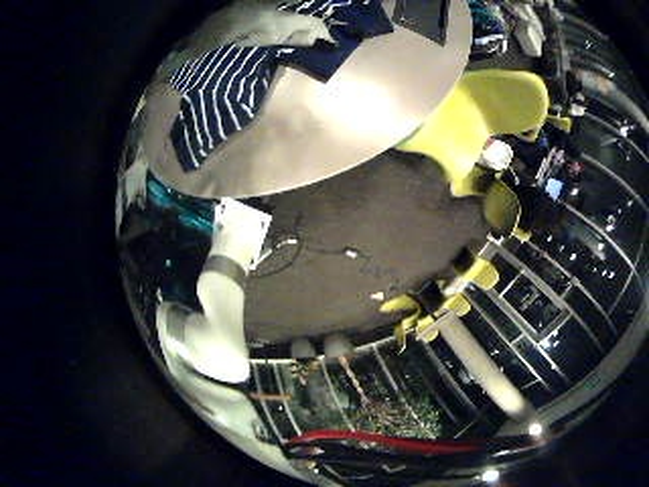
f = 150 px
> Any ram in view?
nope
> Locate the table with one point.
(345, 102)
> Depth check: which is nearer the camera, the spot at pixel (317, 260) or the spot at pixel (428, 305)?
spot at pixel (317, 260)
